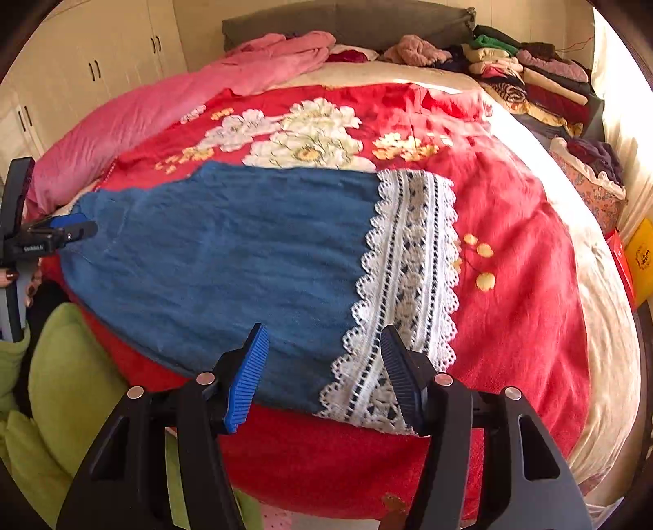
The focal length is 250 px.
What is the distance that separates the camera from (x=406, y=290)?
6.04 inches

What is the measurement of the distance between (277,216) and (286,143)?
0.174 metres

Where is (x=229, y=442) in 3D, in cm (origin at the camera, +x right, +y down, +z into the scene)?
(-6.3, 11.6, 12.8)

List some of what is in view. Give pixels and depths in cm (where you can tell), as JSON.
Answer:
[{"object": "grey headboard", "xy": [347, 20]}, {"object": "green cloth", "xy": [69, 387]}, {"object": "pink duvet", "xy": [143, 118], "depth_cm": 47.1}]

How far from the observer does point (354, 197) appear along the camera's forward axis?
210 millimetres

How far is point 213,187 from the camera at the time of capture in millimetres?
252

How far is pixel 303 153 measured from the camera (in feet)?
1.004

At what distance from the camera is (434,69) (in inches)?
39.69

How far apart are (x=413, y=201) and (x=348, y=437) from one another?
18.1 centimetres

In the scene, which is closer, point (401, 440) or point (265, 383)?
point (401, 440)

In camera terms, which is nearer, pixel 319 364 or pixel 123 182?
pixel 319 364

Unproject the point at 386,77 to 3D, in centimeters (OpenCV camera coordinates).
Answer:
(24.7, -76.0, 76.4)

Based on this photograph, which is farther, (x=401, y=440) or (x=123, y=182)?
(x=123, y=182)

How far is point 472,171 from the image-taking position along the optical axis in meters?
0.237

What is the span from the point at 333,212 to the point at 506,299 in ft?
0.506

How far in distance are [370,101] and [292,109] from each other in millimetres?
157

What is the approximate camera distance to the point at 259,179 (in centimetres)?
24.8

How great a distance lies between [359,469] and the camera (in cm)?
10.9
